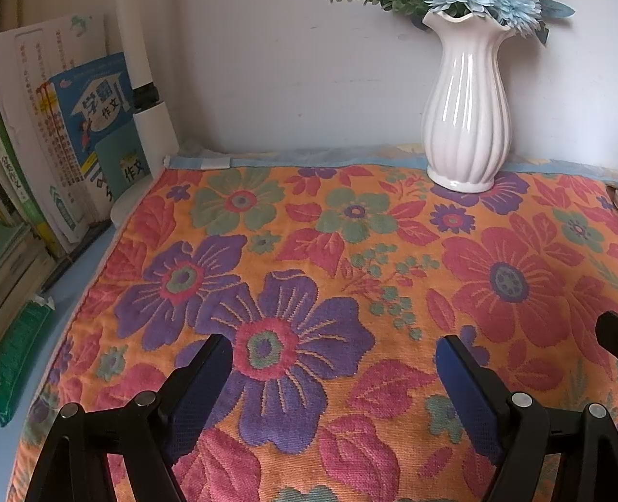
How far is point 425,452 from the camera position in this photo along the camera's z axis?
0.340ft

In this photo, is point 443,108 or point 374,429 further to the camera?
point 443,108

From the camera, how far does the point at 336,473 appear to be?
103 millimetres

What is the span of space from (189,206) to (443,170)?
0.821 ft

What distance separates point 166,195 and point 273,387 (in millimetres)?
234

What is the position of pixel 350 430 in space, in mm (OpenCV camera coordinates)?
(18, 83, 118)

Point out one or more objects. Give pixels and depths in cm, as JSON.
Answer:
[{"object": "floral towel", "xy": [383, 273], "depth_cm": 19.2}, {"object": "white lamp post", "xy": [136, 55], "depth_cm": 25.6}]

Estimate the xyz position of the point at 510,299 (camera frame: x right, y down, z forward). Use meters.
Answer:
(0.129, 0.031, 0.157)

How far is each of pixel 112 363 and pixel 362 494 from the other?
6.66 inches

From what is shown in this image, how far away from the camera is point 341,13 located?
0.860ft

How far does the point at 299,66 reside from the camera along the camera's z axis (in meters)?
0.31

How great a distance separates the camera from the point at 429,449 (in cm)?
10.4

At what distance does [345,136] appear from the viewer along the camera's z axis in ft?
1.21

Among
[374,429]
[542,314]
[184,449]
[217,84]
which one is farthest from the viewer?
[217,84]

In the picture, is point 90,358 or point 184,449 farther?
point 90,358

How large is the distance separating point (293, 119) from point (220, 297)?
0.27m

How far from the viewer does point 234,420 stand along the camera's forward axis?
5.03 inches

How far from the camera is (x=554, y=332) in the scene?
13.1cm
